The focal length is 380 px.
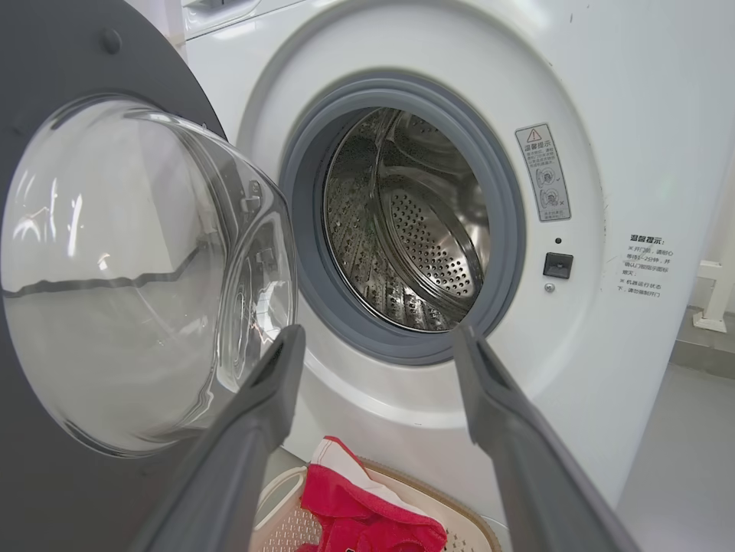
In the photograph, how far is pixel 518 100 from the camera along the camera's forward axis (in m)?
0.303

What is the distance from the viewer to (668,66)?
0.234 meters

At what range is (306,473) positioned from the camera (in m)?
0.519

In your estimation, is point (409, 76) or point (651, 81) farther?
point (409, 76)

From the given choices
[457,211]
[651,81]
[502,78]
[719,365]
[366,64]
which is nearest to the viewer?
[651,81]

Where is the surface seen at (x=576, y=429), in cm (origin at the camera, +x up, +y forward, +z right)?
(-14.3, 34.9, 19.4)

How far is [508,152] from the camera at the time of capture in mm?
323

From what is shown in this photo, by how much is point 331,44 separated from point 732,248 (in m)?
1.011

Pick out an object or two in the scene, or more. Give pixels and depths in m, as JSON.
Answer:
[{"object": "drum", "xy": [413, 231], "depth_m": 0.765}]

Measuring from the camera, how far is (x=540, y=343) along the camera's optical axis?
0.362 metres

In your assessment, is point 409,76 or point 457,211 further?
point 457,211

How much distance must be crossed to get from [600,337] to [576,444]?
0.376 ft

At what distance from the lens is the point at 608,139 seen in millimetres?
266

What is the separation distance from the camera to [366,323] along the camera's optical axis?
53.7 centimetres

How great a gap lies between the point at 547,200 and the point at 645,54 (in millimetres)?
117

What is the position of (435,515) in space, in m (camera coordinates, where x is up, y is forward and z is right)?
(-0.302, 0.474, 0.085)

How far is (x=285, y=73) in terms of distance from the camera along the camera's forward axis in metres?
0.427

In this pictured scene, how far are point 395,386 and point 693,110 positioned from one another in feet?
1.319
